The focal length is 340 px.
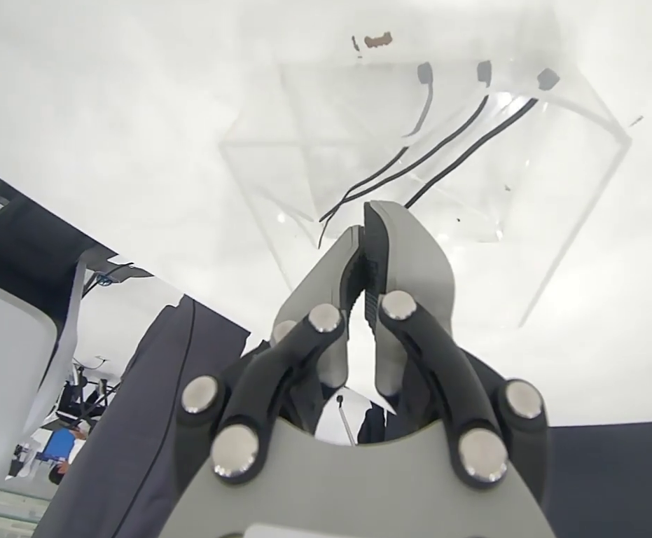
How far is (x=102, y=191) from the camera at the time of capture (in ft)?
0.561

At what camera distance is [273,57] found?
0.099 metres

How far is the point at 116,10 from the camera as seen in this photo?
95 millimetres

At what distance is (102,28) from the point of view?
10.0cm

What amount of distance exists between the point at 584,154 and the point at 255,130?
0.393 feet

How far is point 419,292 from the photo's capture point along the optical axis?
0.309 ft

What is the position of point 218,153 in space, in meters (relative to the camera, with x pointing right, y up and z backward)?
(-0.042, 0.048, -0.136)

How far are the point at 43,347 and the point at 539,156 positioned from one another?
0.583 meters

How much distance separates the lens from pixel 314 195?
0.147 m

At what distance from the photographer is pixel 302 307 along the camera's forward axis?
0.315 ft

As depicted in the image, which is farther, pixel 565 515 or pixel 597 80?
pixel 565 515

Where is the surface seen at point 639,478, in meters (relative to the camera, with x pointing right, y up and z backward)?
(0.509, -0.347, -0.522)

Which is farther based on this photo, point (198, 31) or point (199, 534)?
point (198, 31)

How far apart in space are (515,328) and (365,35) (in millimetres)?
206

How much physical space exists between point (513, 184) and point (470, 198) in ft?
0.055

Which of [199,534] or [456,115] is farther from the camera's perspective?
[456,115]

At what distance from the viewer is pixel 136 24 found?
9.7cm

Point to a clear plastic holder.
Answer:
[568,235]
